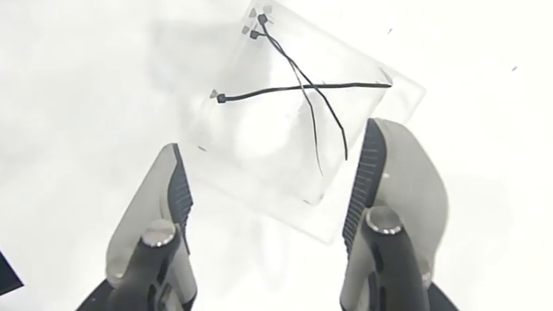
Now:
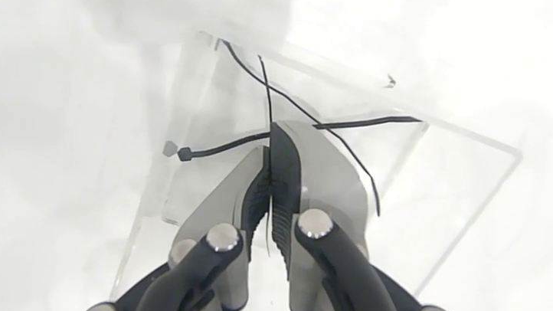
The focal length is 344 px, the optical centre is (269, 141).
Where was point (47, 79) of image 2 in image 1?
[108, 75]
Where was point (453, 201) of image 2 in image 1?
hidden
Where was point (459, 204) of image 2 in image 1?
hidden
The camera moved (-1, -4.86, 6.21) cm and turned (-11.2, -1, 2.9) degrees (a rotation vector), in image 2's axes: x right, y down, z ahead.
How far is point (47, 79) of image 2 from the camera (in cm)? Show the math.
Same point in image 1: (108, 75)
Lens distortion: small
With the camera's turn undone = (108, 75) rotated by (11.2, 1, -2.9) degrees = (101, 11)
Shift in y = 11 - 79 = -68 px
Pixels from centre = 11 - 141 = -130 px
Depth = (focal length * move down - pixels from centre * move ahead) / shift = (344 * (-4.86) - (-130) * 6.21) / (-68) = (-1671.84 - (-807.3)) / (-68) = -864.54 / (-68) = 12.7 cm
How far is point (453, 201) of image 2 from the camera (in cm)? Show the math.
Same point in image 1: hidden, so can't triangulate
Estimated depth: about 14.9 cm
